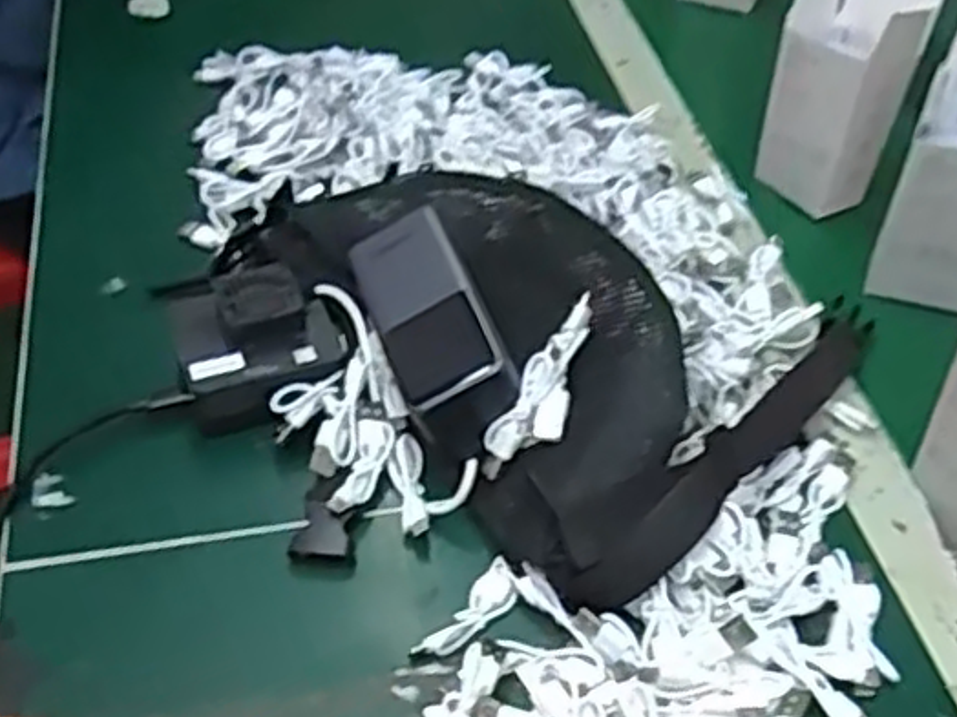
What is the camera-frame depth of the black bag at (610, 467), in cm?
57.1
